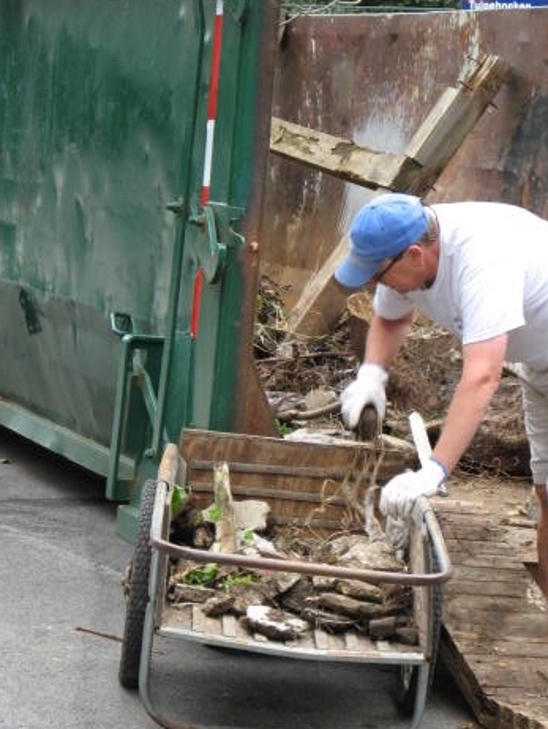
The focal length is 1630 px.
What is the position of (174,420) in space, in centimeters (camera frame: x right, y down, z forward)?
(-36, 20, 584)

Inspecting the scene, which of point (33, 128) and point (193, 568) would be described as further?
point (33, 128)

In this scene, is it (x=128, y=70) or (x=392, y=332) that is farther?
(x=128, y=70)

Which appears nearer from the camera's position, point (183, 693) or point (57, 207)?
point (183, 693)

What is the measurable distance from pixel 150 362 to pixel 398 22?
108 inches

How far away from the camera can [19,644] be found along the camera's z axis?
5176 millimetres

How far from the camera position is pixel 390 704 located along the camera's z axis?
191 inches

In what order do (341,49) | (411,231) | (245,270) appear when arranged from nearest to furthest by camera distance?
(411,231) < (245,270) < (341,49)

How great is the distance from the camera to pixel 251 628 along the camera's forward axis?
430cm

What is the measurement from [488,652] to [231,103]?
2037 millimetres

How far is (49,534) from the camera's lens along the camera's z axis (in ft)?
21.8

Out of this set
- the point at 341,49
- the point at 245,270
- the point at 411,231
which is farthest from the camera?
the point at 341,49

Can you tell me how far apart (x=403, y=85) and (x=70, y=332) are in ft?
7.09

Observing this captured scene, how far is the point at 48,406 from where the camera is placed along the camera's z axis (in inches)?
284

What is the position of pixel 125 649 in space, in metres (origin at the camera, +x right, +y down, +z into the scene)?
(-0.43, 0.82, 4.68)

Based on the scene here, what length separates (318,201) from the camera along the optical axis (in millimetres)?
8376

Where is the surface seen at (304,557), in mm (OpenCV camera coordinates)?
(91, 584, 4912)

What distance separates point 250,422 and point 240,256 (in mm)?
586

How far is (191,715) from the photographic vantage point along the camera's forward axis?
4.63 metres

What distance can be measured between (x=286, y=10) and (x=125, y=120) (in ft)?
11.4

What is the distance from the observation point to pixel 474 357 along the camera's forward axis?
434 cm

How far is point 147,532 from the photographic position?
14.9ft

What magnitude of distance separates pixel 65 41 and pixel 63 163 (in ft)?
1.64
